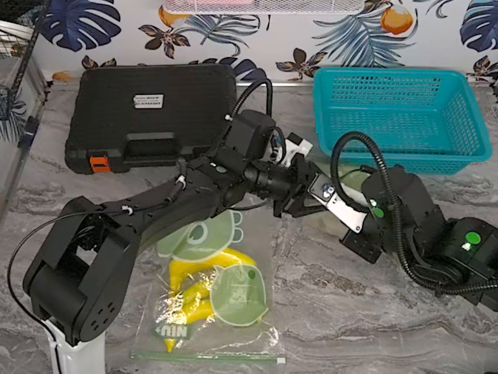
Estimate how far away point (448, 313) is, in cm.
88.1
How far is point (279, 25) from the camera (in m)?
1.14
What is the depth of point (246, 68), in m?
1.25
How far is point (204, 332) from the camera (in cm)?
83.7
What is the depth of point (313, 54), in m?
1.23
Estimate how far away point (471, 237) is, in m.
0.53
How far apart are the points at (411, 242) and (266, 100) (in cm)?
36.0
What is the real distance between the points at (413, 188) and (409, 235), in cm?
5.3
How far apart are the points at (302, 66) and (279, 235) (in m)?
0.48
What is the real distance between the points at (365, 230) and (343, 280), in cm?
30.1
